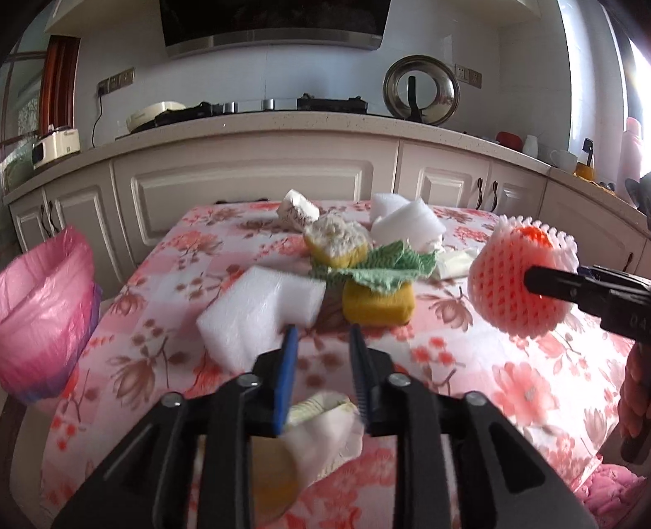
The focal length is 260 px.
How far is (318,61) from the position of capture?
0.83 metres

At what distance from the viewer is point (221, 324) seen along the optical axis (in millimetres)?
163

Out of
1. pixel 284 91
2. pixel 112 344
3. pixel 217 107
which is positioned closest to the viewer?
pixel 112 344

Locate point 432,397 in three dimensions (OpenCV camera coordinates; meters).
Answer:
(0.034, 0.042, 0.067)

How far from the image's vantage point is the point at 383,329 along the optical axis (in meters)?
0.23

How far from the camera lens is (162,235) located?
58.6 cm

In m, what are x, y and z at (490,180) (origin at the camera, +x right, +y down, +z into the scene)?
(0.478, -0.245, 0.602)

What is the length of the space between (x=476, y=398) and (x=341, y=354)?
0.15 metres

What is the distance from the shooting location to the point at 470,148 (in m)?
0.52

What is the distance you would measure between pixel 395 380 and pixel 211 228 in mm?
428

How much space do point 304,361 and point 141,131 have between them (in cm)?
60.9

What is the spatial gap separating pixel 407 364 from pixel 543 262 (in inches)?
5.33

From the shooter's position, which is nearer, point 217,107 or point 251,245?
point 251,245

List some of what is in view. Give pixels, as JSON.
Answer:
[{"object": "pink-lined bin", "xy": [39, 308]}, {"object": "crumpled white wrapper", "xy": [321, 428]}]

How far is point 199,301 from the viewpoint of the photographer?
0.25m

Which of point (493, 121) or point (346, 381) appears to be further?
point (493, 121)

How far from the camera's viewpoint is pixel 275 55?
0.80 meters

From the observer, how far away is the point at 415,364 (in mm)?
197
